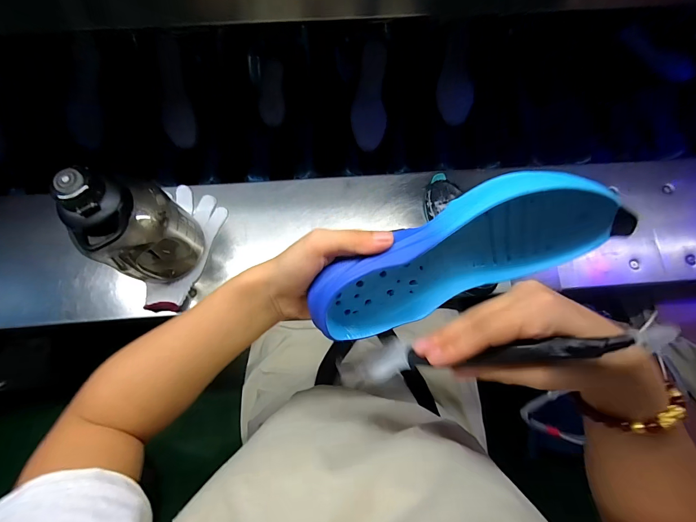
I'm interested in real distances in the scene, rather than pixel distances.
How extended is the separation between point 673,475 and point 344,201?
51.8cm

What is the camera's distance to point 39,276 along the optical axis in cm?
64.2

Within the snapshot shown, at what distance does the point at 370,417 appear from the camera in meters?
0.30

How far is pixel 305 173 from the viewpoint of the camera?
0.66m

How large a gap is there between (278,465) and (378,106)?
2.124 feet

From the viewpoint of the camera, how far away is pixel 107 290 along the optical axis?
0.56 meters

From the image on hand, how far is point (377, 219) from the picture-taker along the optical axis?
60.0 cm

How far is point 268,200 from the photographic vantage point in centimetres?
61.3

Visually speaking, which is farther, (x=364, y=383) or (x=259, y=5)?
(x=259, y=5)

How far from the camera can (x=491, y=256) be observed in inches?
10.59

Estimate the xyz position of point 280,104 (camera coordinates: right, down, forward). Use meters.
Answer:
(-0.136, -0.312, 0.661)

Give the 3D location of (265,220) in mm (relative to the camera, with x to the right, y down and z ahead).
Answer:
(-150, -73, 601)

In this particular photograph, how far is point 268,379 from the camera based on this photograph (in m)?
0.55

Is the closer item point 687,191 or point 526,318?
point 526,318

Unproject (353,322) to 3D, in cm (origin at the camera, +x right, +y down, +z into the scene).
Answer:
(0.4, 5.0, 26.9)

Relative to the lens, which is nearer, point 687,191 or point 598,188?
point 598,188

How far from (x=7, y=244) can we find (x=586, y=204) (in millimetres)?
904

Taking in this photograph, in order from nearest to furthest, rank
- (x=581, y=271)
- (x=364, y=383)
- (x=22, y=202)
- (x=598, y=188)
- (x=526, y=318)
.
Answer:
(x=526, y=318)
(x=598, y=188)
(x=364, y=383)
(x=581, y=271)
(x=22, y=202)

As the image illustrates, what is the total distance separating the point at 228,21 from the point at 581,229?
79.6cm

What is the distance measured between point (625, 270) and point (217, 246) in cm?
73.3

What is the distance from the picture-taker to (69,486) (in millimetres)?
185

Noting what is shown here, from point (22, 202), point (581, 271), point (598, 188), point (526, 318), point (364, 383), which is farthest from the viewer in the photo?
point (22, 202)

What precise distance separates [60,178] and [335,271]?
0.35 meters
